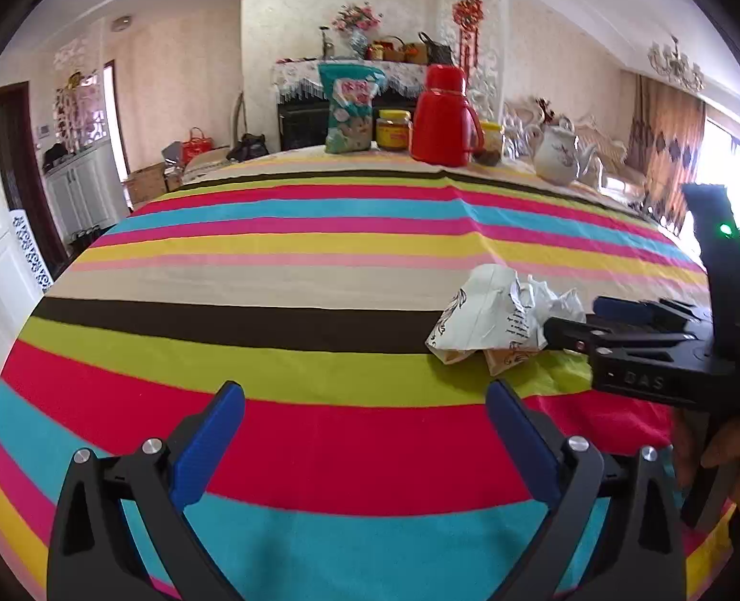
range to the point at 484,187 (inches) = 19.1
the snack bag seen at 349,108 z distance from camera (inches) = 22.6
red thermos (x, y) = 442,116
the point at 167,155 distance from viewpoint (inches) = 108.9
